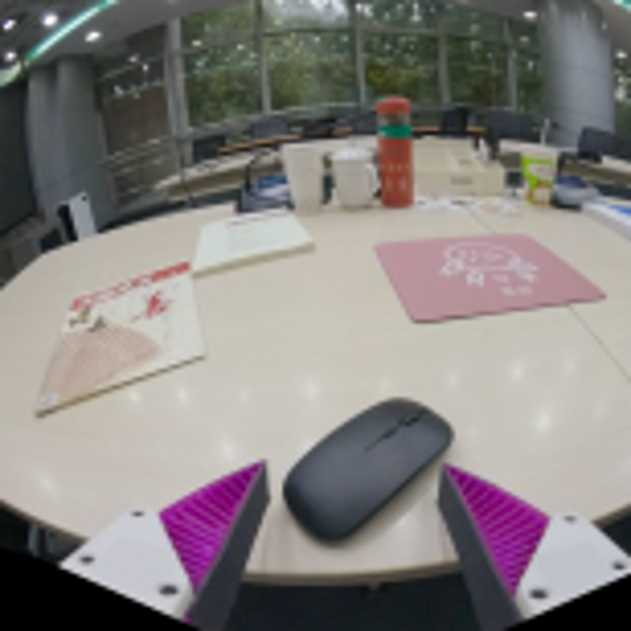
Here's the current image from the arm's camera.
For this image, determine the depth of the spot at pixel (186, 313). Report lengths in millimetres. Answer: Around 404 mm.
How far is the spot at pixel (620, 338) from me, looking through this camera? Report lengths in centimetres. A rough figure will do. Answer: Around 26 cm.
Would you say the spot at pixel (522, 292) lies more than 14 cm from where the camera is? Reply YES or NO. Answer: YES.
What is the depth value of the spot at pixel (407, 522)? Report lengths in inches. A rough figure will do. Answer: Around 7 in.
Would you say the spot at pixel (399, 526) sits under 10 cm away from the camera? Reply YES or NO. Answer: NO.
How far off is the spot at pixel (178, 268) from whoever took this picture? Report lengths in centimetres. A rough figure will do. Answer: Around 54 cm.
